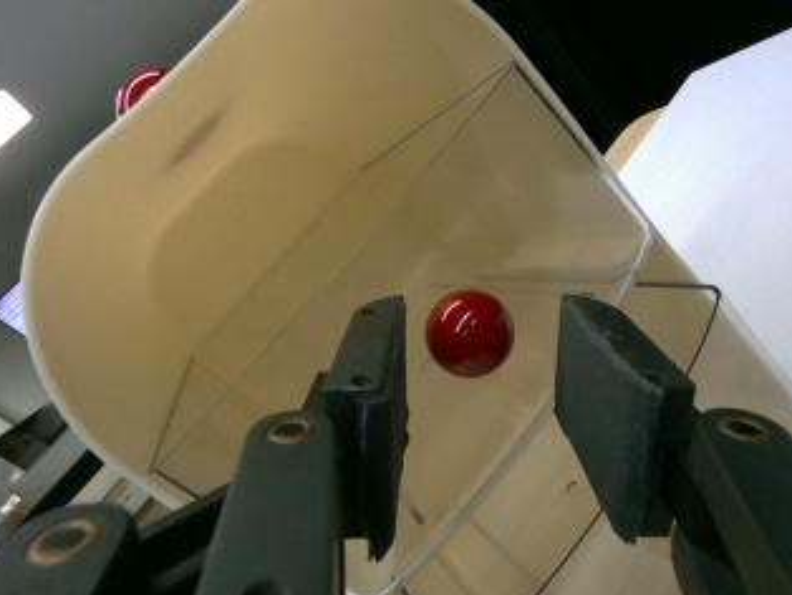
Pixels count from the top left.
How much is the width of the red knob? 1.4 centimetres
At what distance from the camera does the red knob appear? 9.3 centimetres
